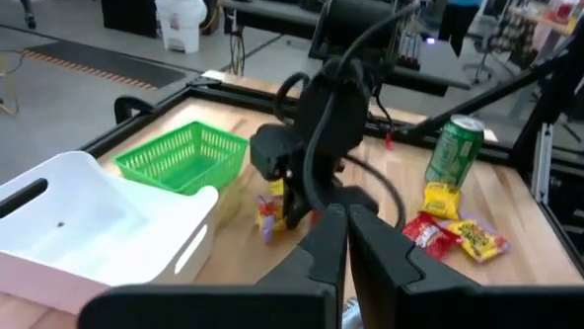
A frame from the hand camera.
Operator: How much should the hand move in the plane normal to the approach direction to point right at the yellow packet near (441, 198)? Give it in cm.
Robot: In the gripper frame, pointing the fingers straight at the yellow packet near (441, 198) calls for a shift of 18.3 cm to the right and 16.9 cm down.
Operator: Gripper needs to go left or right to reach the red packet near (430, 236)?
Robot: Easy: right.
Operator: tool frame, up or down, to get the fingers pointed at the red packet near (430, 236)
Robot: To aim directly at the red packet near (430, 236), the end effector must shift, in its own frame, down.
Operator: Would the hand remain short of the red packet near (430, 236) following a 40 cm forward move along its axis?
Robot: no
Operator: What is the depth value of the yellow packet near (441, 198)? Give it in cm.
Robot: I'd say 50.4 cm.
